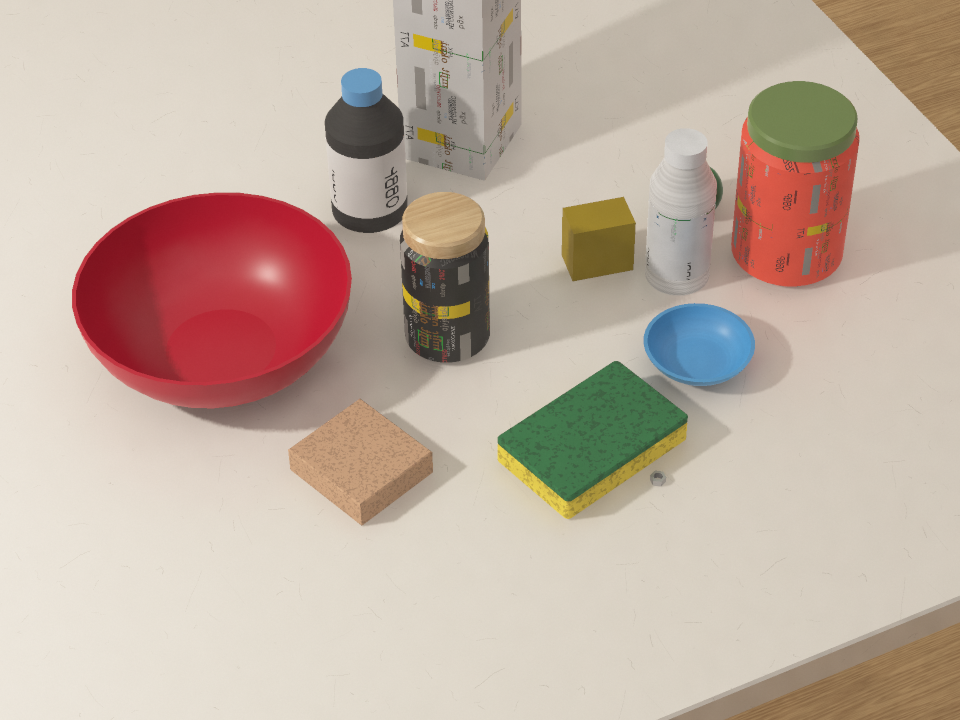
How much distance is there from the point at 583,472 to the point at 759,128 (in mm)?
282

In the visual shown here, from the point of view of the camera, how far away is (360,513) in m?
1.446

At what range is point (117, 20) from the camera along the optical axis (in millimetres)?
1855

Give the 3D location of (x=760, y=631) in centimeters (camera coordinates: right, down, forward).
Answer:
(18.0, 17.4, 139.0)

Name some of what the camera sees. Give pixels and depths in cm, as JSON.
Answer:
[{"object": "box", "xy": [360, 461], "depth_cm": 146.7}, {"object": "jar", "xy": [445, 277], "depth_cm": 149.4}]

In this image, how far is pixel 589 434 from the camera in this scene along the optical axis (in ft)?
4.849

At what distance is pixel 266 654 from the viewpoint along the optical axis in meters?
1.382

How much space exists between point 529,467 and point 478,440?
2.45 inches

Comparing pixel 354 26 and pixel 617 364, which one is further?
pixel 354 26

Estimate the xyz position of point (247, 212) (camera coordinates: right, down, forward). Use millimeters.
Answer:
(-172, -109, 1599)

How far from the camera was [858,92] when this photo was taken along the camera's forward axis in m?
1.773

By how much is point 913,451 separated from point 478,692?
14.21 inches

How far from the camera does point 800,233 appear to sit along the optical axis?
156.7 cm

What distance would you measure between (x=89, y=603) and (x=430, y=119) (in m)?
0.487

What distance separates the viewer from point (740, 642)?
1.384 meters

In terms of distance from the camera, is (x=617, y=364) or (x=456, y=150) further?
(x=456, y=150)

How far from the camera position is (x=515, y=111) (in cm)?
172.4

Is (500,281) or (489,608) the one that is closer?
(489,608)
